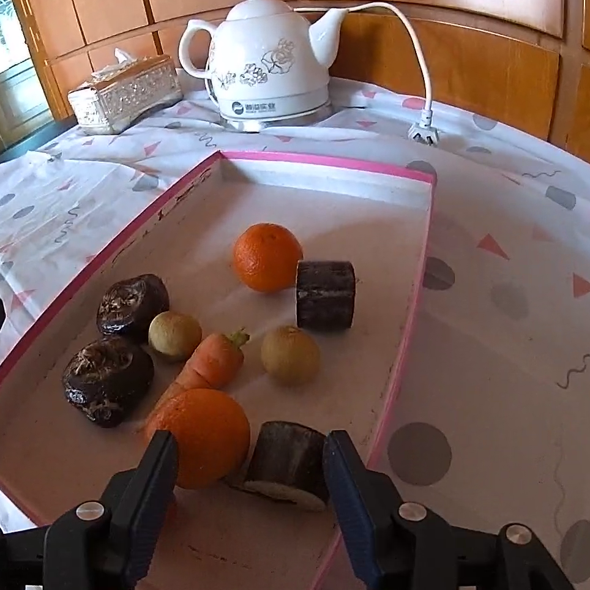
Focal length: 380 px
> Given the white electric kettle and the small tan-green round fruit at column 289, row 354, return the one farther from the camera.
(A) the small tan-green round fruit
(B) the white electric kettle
(B)
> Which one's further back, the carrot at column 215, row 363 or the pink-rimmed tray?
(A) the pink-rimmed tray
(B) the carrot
(B)
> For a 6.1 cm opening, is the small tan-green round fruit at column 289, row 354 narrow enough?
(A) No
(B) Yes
(B)
